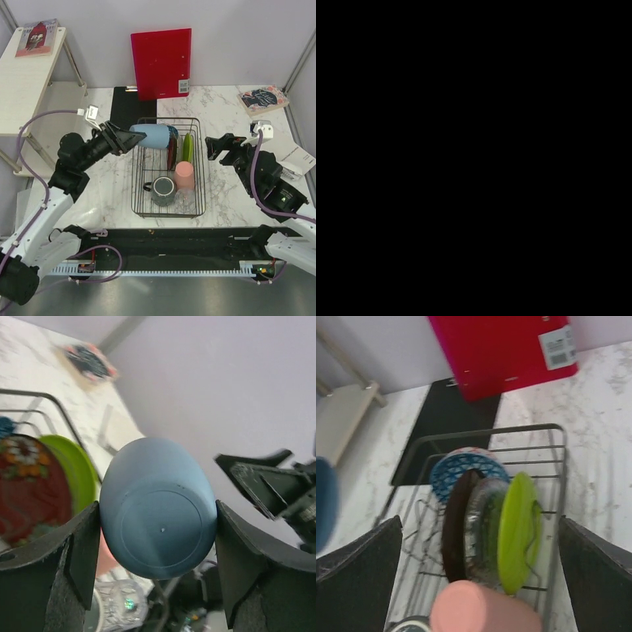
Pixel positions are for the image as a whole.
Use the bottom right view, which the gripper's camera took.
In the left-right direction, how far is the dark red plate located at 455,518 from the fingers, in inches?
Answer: 1.1 to the left
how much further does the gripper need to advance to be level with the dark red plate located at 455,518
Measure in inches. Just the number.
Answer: 4.7
